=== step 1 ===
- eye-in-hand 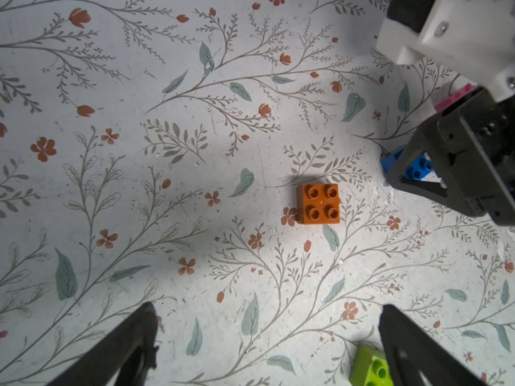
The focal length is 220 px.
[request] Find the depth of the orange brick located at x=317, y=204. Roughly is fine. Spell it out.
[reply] seventeen centimetres
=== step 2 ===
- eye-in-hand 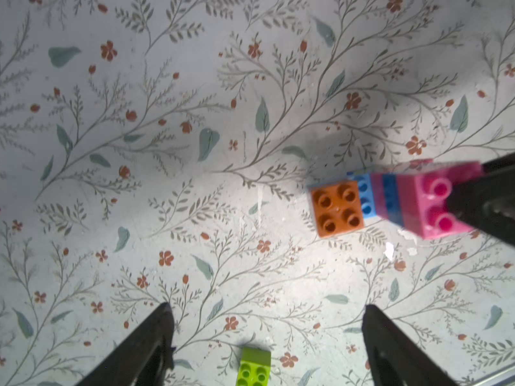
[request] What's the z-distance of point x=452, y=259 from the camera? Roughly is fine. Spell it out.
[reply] twenty-one centimetres
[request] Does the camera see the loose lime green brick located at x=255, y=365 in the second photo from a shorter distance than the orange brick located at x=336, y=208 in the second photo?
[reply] no
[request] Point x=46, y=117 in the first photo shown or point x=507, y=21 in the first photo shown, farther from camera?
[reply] point x=46, y=117 in the first photo shown
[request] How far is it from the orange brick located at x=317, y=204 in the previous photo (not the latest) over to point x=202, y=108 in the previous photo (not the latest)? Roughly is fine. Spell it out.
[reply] thirteen centimetres
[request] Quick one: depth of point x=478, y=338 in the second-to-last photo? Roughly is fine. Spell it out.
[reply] twenty centimetres
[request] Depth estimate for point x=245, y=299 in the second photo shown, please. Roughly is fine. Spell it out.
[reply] twenty-three centimetres
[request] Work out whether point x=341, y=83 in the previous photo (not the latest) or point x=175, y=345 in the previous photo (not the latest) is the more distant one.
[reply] point x=341, y=83 in the previous photo (not the latest)
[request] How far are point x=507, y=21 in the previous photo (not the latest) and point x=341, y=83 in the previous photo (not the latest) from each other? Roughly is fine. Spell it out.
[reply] twelve centimetres
